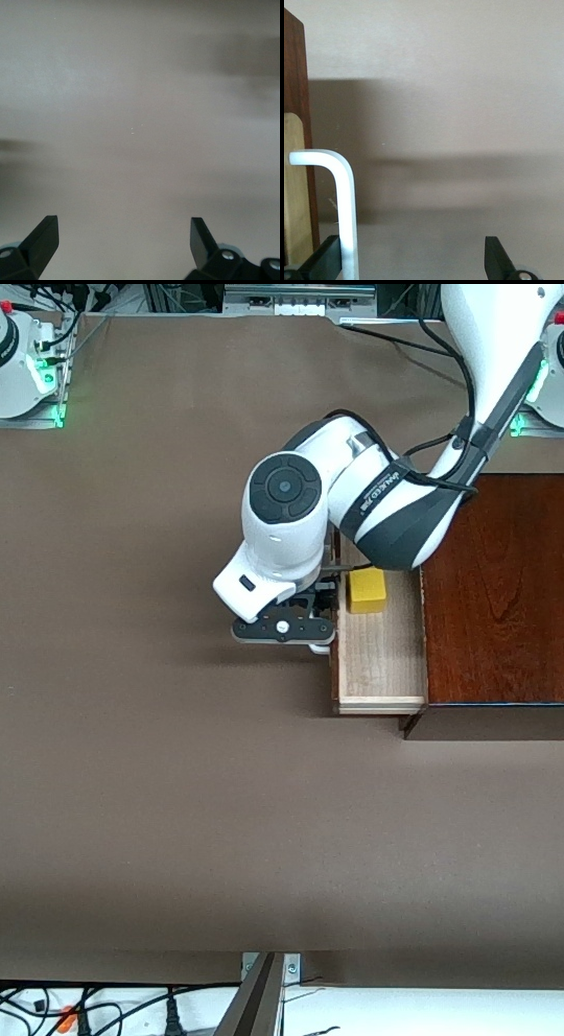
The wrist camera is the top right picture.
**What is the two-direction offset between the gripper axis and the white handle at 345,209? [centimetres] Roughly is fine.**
4 centimetres to the left, then 3 centimetres up.

